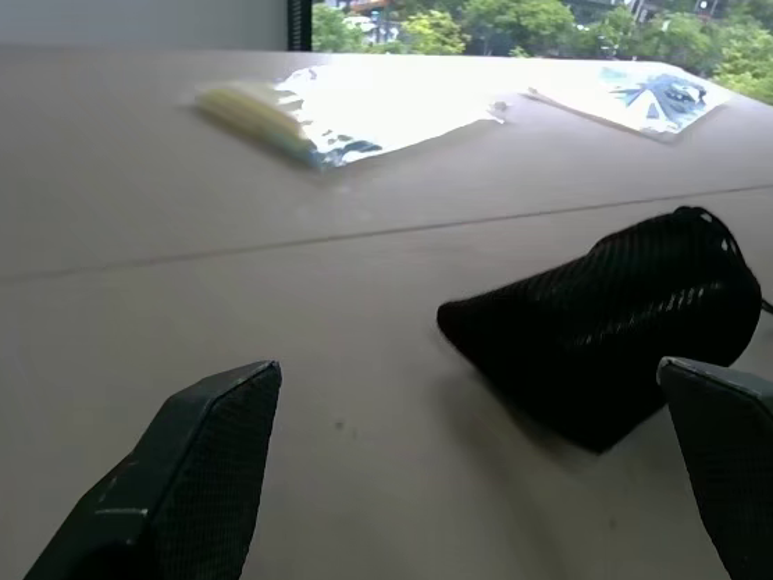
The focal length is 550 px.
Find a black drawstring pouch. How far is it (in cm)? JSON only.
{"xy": [570, 341], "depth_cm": 19.0}
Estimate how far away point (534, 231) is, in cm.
33.2
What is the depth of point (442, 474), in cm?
18.1
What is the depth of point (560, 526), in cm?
17.2
